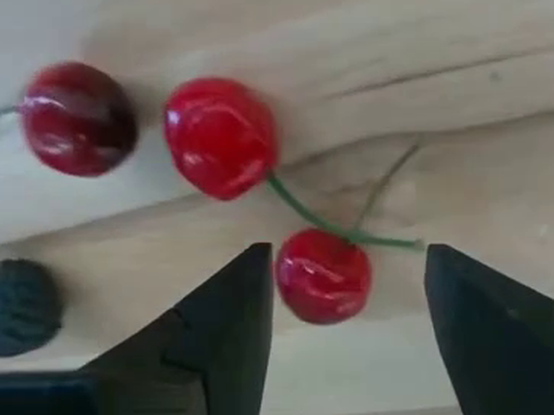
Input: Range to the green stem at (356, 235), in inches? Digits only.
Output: 5.2
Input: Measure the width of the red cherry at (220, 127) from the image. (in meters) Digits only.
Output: 0.025
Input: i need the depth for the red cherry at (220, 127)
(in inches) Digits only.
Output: 3.9
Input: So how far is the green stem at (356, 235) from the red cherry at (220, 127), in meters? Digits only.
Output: 0.051
